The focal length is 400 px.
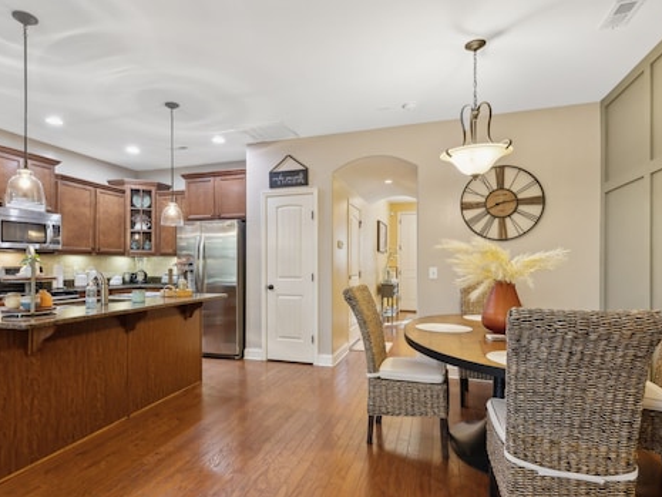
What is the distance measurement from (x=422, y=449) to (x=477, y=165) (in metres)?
1.90

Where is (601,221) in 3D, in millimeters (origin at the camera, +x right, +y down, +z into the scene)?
(2423, -231, 3950)

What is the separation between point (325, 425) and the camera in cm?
290

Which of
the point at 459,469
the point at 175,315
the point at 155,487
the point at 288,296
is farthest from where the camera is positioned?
the point at 288,296

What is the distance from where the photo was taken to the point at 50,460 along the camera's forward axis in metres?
2.18

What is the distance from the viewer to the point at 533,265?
97.9 inches

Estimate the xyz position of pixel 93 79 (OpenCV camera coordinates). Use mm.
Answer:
(-1907, -1350, 3112)

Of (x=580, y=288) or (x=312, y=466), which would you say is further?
(x=580, y=288)

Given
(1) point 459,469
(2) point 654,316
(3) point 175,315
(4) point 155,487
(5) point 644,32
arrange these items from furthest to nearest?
(3) point 175,315
(5) point 644,32
(1) point 459,469
(4) point 155,487
(2) point 654,316

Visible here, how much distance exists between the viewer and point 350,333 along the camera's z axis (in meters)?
5.84

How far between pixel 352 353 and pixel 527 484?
12.4 feet

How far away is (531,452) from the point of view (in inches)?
61.0

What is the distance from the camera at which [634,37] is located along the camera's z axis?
294 centimetres

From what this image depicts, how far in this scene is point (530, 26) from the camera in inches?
107

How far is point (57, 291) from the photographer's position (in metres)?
4.33

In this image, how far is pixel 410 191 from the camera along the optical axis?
6601mm

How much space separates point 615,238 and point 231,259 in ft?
12.5

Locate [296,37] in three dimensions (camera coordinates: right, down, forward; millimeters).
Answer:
(-240, -1383, 2724)

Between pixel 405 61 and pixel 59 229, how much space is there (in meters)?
4.11

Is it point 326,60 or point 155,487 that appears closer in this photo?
point 155,487

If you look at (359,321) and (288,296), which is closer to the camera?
(359,321)

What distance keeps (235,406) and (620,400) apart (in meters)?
2.59

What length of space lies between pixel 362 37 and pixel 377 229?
5336 mm
